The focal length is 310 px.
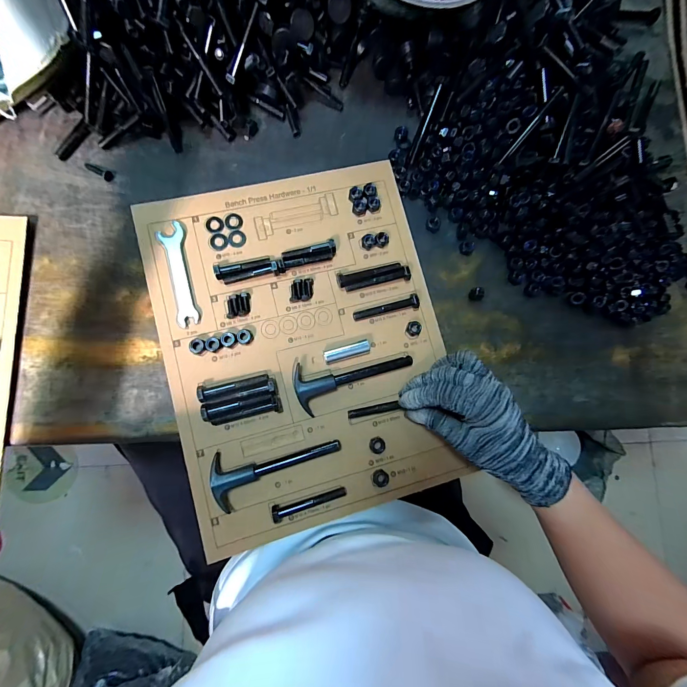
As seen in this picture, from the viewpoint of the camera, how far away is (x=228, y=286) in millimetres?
347

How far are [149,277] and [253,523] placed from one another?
0.926 ft

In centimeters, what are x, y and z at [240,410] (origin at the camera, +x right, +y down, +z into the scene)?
(-10.7, 7.0, 32.7)

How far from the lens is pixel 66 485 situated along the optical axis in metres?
0.96

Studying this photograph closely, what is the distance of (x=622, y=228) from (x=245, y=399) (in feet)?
1.54

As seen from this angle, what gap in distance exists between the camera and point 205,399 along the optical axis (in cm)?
31.9

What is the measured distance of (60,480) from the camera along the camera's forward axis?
95.7 centimetres

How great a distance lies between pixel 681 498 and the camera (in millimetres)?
1139

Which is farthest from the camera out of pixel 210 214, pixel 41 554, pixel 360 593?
pixel 41 554

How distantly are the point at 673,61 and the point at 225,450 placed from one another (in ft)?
2.56

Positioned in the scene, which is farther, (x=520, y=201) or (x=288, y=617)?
(x=520, y=201)

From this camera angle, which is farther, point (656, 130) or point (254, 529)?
point (656, 130)

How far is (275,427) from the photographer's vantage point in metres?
0.34

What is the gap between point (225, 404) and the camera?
0.32m

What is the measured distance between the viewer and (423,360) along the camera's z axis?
1.171 feet

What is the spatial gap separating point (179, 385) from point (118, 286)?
0.425 ft

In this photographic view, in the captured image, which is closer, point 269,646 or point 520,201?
point 269,646

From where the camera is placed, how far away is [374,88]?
0.40 metres

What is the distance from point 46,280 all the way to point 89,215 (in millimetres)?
83

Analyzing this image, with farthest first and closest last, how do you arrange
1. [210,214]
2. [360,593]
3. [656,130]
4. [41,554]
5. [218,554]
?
1. [41,554]
2. [656,130]
3. [210,214]
4. [218,554]
5. [360,593]

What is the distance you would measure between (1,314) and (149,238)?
163 millimetres

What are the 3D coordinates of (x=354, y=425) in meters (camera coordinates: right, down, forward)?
(0.012, 0.090, 0.344)

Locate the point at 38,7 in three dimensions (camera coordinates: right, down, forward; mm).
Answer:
(-264, -292, 273)
